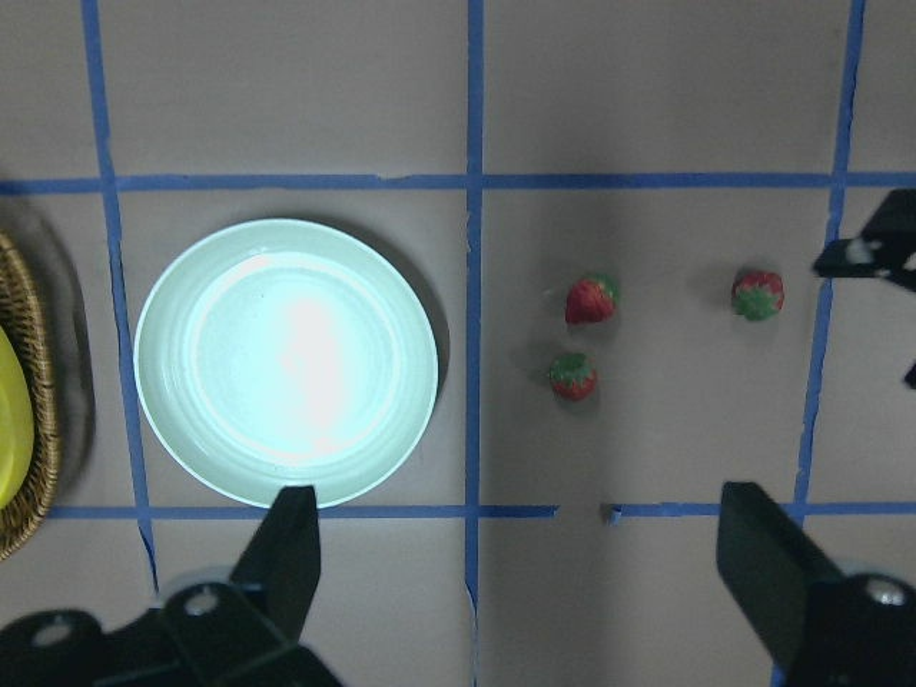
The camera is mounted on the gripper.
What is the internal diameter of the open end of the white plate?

18.6 centimeters

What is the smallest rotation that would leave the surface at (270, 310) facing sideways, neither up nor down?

89 degrees

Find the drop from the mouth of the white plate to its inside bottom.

1.4 centimeters

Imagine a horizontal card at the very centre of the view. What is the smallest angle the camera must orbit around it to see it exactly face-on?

13 degrees

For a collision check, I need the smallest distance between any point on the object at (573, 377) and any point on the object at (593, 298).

2.2 centimeters

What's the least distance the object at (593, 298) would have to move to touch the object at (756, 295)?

7.3 centimeters

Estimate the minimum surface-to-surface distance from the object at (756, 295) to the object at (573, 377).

9.8 centimeters

